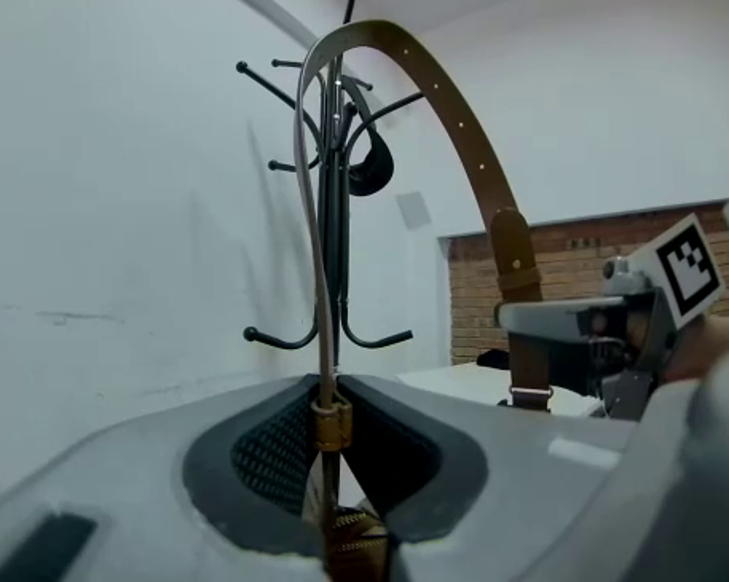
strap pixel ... x=466, y=136
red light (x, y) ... Can't see any red light
